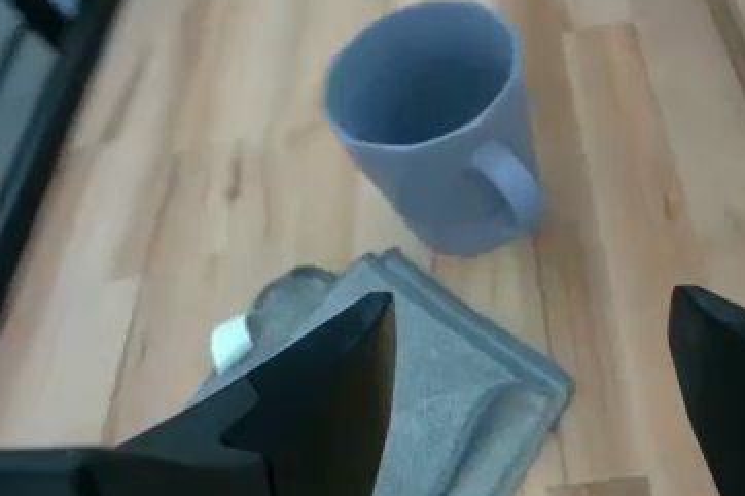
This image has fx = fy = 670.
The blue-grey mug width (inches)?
Around 3.0 in across.

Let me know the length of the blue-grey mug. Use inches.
I make the blue-grey mug about 4.7 in.

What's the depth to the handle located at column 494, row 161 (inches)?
10.4 in, roughly.

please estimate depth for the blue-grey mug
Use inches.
Close to 13.5 in.

